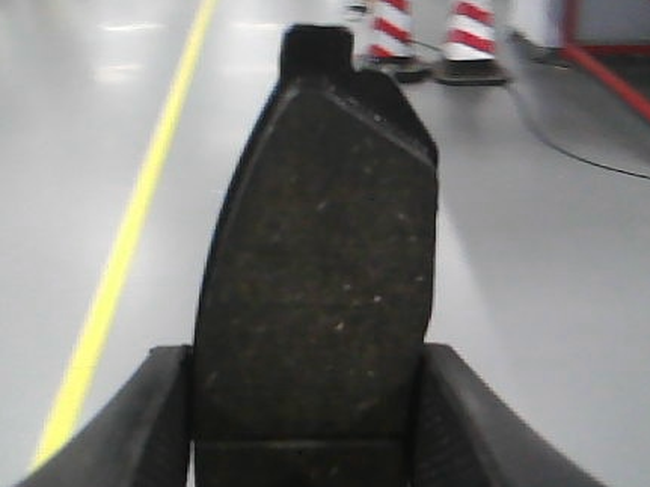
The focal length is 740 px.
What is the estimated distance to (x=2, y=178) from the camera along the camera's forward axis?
256.9 centimetres

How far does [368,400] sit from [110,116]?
3173mm

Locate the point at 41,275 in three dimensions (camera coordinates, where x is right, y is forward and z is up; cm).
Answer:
(-77.9, 203.1, -8.7)

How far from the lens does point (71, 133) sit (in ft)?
9.63

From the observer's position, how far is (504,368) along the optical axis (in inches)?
69.47

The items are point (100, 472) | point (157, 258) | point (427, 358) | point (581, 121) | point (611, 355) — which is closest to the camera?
point (100, 472)

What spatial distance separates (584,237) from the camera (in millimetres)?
2307

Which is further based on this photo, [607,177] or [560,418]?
[607,177]

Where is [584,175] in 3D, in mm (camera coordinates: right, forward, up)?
(923, 2691, 244)

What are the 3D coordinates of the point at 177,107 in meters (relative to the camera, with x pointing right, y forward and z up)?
(-0.645, 3.201, 0.592)

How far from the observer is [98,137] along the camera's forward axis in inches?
114.45

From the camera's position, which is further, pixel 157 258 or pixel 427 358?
pixel 157 258

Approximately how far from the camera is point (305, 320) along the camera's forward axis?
4.68 inches

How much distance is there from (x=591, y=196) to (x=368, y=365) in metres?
2.59

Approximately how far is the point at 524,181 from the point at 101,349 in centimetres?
159.0

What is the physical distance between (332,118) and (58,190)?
100.21 inches

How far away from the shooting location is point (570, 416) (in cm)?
163.0

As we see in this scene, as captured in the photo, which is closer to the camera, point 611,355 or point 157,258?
point 611,355

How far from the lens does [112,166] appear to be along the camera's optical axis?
2.67m

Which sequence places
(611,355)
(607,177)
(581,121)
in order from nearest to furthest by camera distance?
1. (611,355)
2. (607,177)
3. (581,121)

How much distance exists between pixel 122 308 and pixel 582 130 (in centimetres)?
205.9

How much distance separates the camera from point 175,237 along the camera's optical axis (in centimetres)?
222.0

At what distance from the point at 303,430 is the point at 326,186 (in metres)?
0.04
